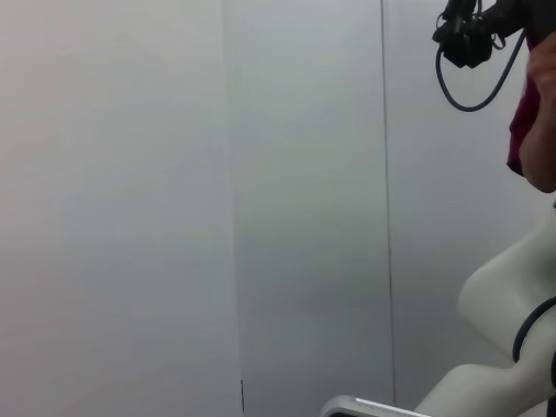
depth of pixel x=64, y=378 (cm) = 82.2
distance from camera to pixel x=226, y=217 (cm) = 87.3
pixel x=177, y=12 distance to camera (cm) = 84.7
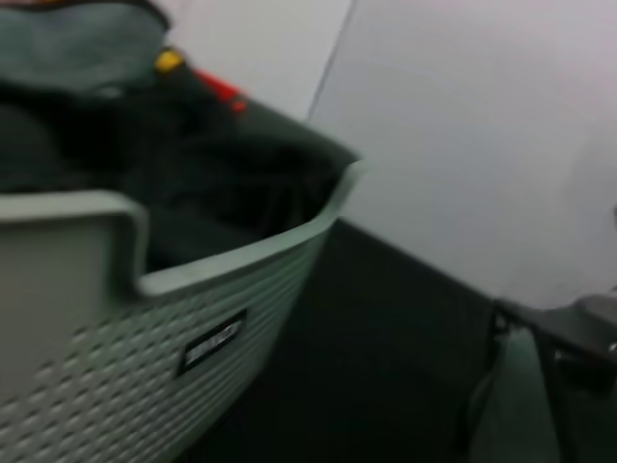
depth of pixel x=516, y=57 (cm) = 83.0
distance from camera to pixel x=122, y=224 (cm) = 17.0
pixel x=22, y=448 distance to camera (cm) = 19.2
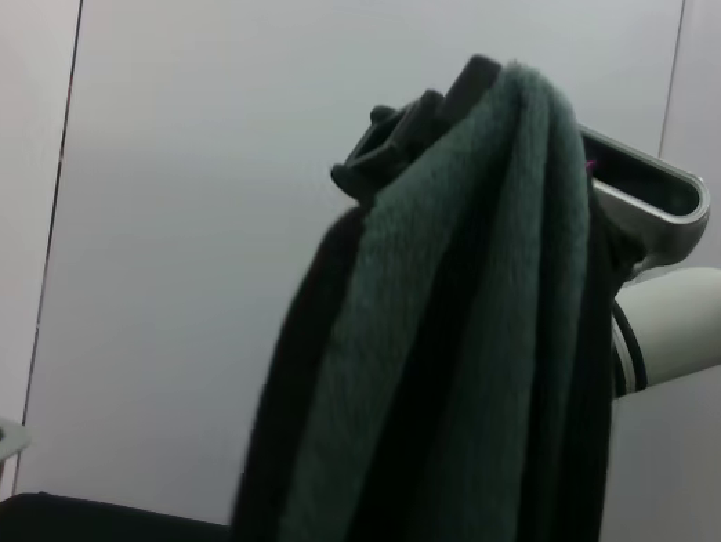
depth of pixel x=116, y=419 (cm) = 82.2
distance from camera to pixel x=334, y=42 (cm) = 83.6
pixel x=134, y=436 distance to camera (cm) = 82.4
